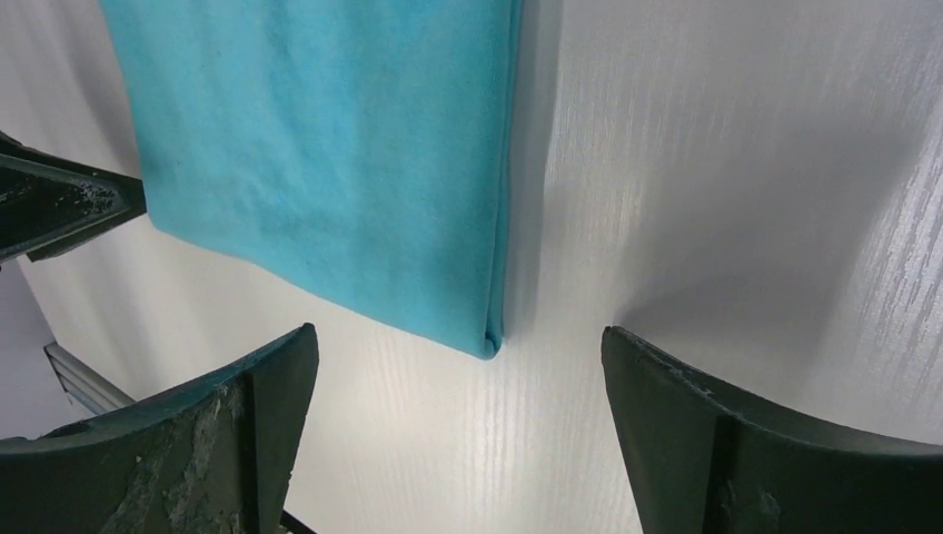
Depth-wise, along the approach, the turquoise cloth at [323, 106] lies in front of the fingers by 7.6 centimeters.
To grasp the turquoise cloth, the jaws have to slide left.
